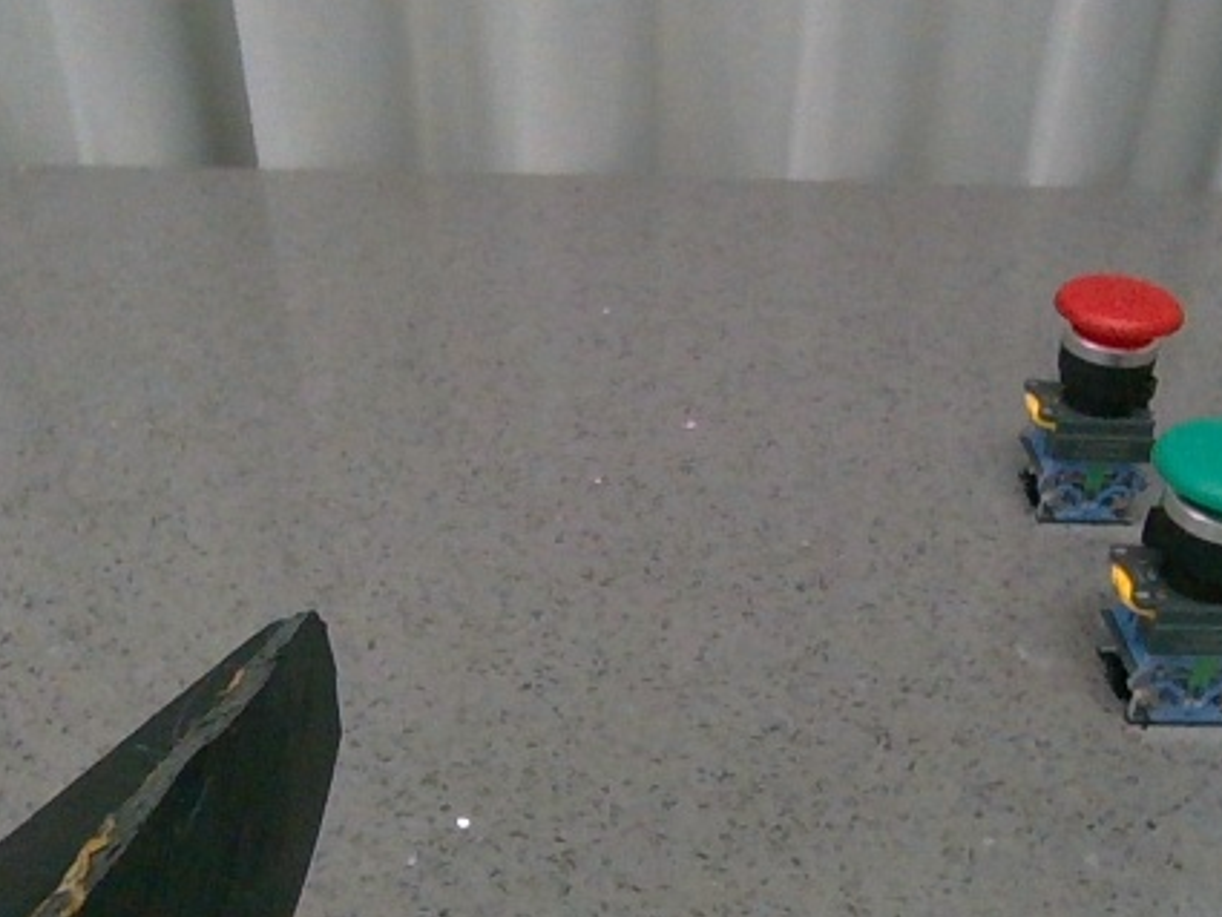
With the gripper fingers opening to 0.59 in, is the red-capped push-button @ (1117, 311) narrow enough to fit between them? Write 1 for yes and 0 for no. 0
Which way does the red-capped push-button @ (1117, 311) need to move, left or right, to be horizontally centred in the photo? left
